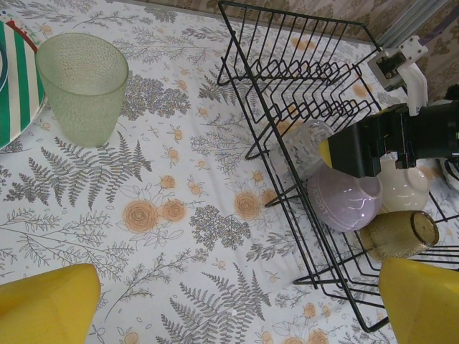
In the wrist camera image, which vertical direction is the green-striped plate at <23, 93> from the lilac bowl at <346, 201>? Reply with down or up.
Up
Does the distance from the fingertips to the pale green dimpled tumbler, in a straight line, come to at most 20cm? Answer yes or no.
No
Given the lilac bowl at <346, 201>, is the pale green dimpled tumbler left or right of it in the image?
Left
